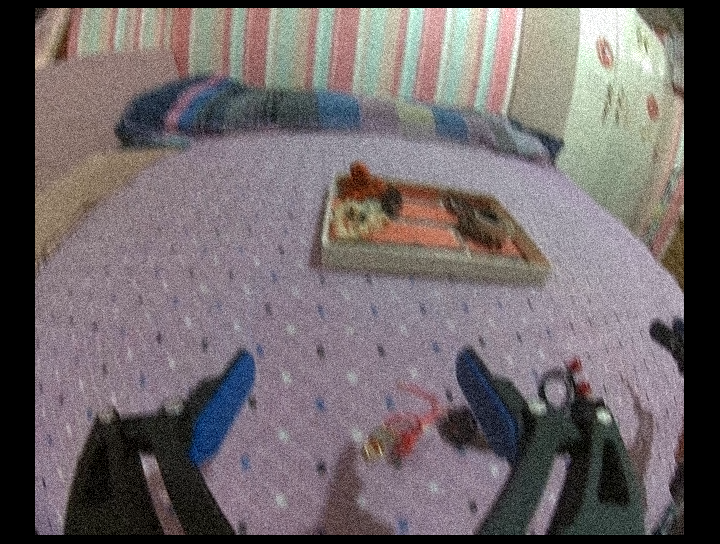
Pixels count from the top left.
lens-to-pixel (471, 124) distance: 102 cm.
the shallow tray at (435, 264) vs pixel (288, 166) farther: Pixel (288, 166).
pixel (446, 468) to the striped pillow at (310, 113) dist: 109 cm.
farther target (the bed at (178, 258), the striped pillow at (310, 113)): The striped pillow.
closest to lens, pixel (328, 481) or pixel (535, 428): Pixel (535, 428).
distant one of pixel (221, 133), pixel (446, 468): Pixel (221, 133).
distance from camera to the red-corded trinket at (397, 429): 17 cm.
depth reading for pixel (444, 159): 79 cm.
